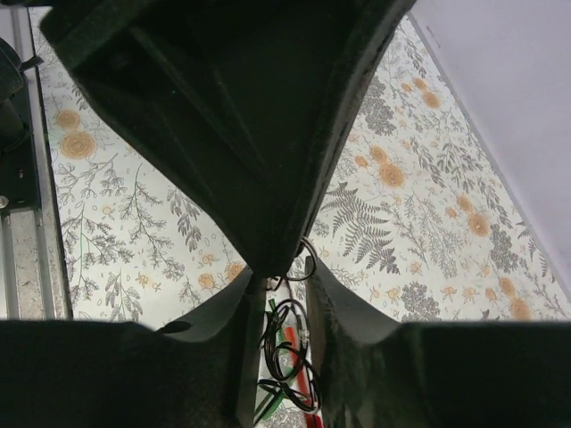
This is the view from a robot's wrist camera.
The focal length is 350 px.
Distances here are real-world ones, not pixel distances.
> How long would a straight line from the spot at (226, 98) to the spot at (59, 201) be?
About 40.4 cm apart.
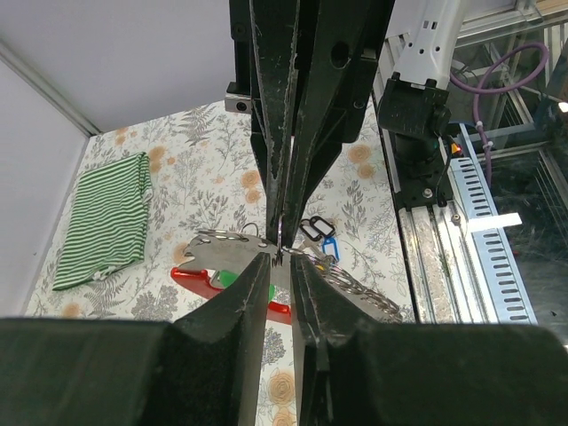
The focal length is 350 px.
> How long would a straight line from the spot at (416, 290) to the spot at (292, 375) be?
About 20.0 cm apart.
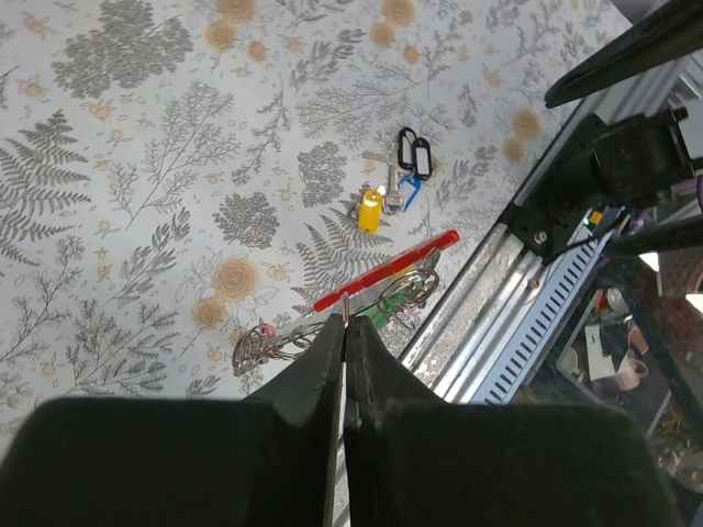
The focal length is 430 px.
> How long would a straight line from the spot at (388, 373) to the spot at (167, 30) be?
About 46.5 cm apart.
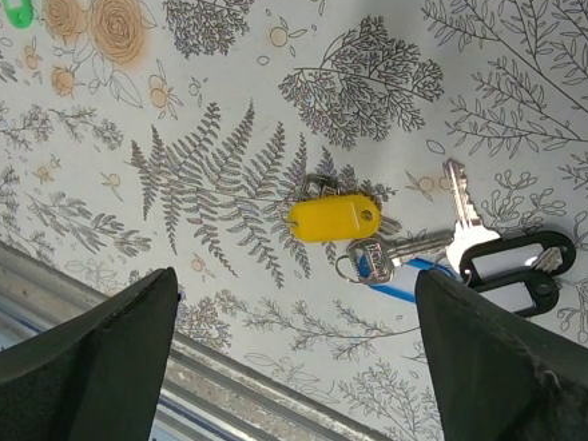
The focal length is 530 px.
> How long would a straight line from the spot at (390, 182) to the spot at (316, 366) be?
About 12.2 cm apart.
